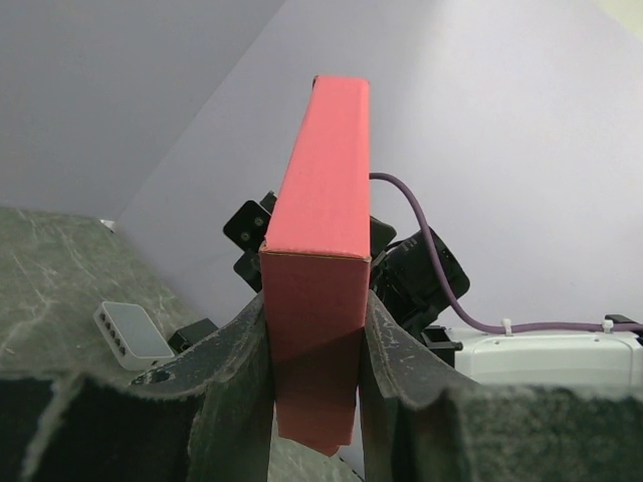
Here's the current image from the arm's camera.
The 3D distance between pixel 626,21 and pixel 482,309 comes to 58.8 centimeters.
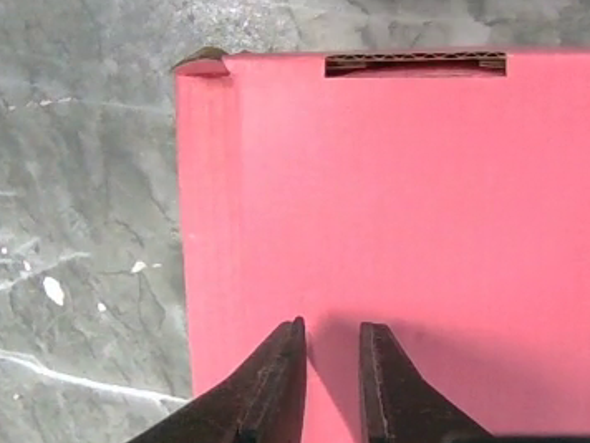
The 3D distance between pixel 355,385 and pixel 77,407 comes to 9.7 centimeters.
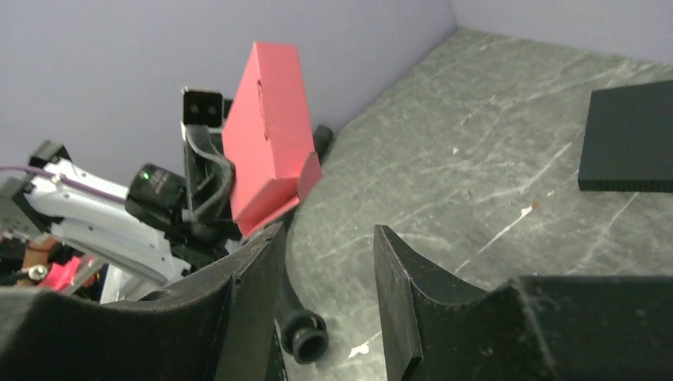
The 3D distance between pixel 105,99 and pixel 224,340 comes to 77.6 centimeters.
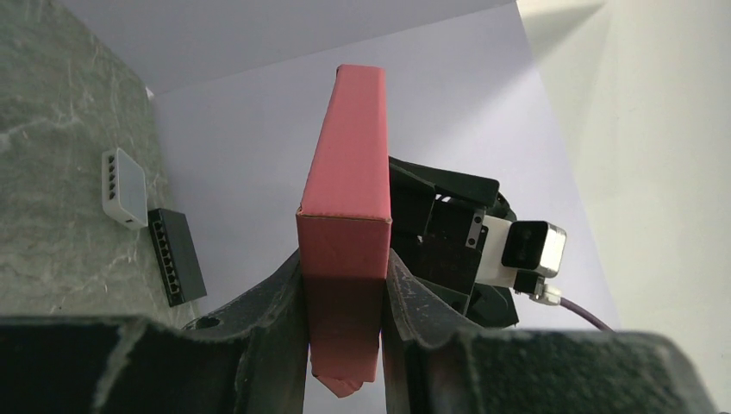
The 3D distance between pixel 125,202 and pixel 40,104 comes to 14.5 centimeters.
